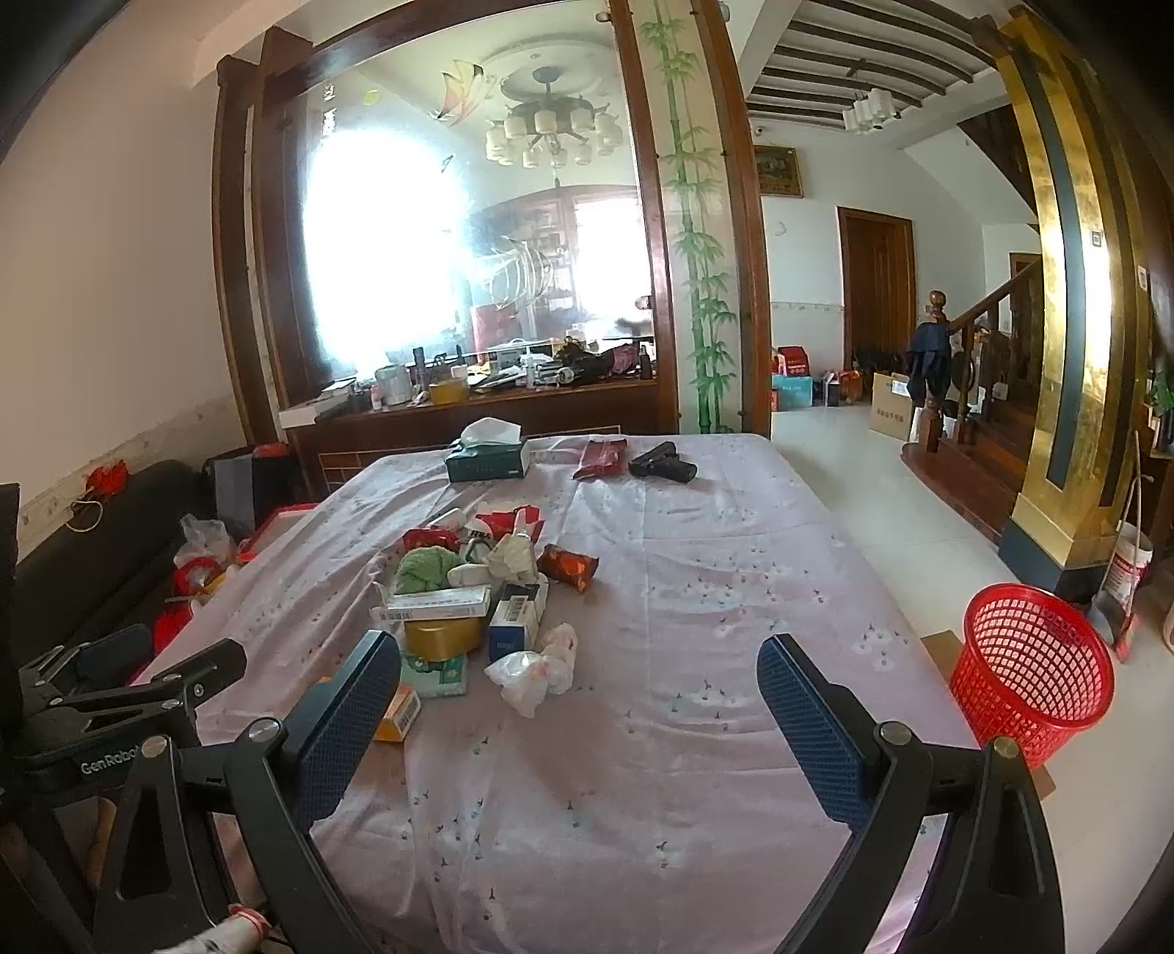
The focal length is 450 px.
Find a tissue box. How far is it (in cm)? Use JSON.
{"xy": [486, 461], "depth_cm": 80.8}
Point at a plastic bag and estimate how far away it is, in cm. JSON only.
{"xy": [205, 538], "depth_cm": 101.3}
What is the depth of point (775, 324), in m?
4.002
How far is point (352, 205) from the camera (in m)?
1.253
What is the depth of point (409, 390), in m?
1.243
